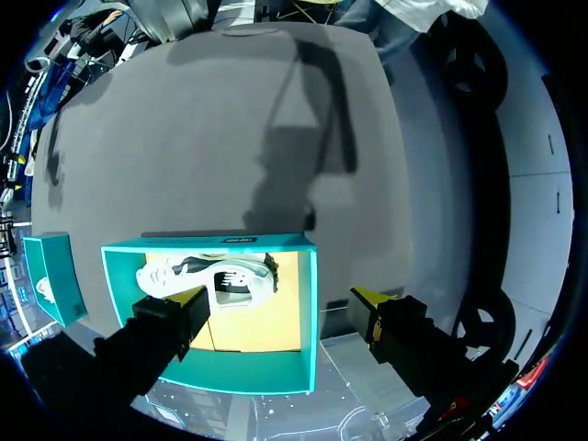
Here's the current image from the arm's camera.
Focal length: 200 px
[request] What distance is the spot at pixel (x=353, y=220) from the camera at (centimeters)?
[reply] 39.4cm.
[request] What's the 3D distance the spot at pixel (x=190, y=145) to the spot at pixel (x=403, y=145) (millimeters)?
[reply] 502mm.
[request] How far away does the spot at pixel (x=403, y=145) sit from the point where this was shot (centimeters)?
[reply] 39.9cm.
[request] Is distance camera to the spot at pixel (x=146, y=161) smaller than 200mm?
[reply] Nope.
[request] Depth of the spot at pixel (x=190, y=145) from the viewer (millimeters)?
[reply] 361mm.
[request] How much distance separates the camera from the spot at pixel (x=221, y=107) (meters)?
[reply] 0.361m.
